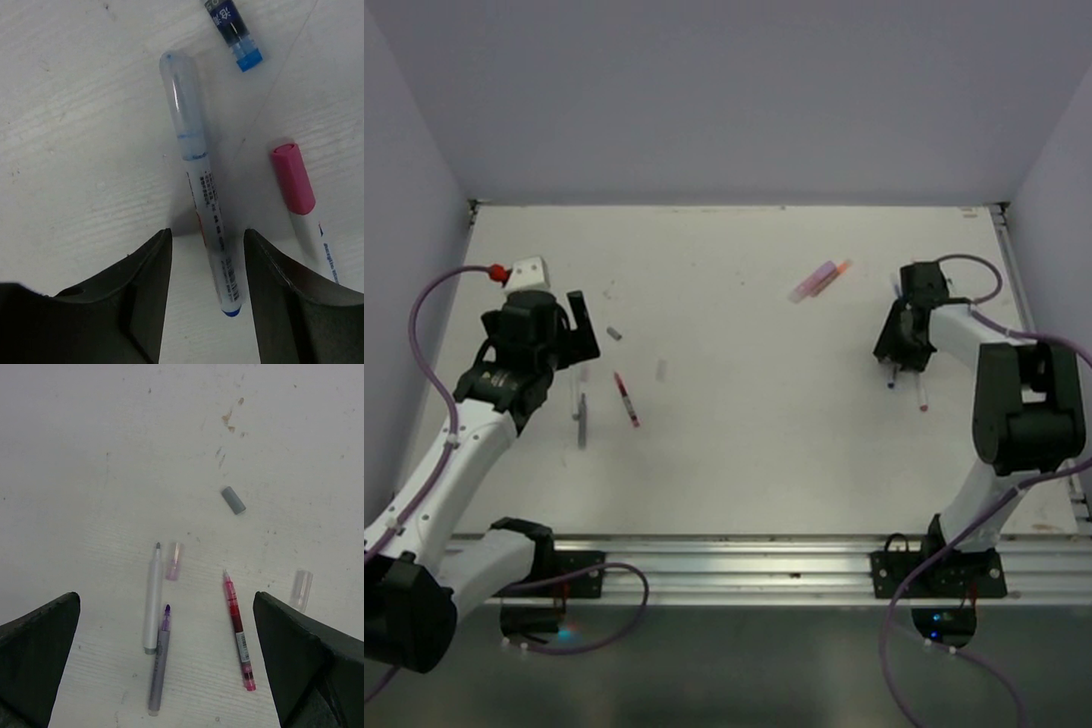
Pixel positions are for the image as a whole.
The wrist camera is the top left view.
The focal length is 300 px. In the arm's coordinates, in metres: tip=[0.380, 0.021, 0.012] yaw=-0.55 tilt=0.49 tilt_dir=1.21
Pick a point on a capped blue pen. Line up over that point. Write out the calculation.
Capped blue pen: pixel (208, 205)
Spot straight below the gripper: (207, 222)
Offset right in the picture ≈ 0.002 m
Offset up in the picture ≈ 0.013 m
Picture right, in the arm's axes = (cos(yaw), sin(yaw)) = (cos(-0.55), sin(-0.55)) = (0.853, -0.523)
Picture up, in the arm's axes = (-sin(yaw), cos(yaw)) = (0.523, 0.853)
Move = offset right × picture right + offset up × picture up = 0.002 × (0.853, -0.523) + 0.013 × (0.523, 0.853) = (0.009, 0.010) m
Target = tip + move = (0.380, 0.021) + (0.009, 0.010) = (0.389, 0.031) m
Length of the move = √(0.009² + 0.010²) = 0.013 m
Lined up before the move (within 0.02 m)? 0.013 < 0.02, so yes
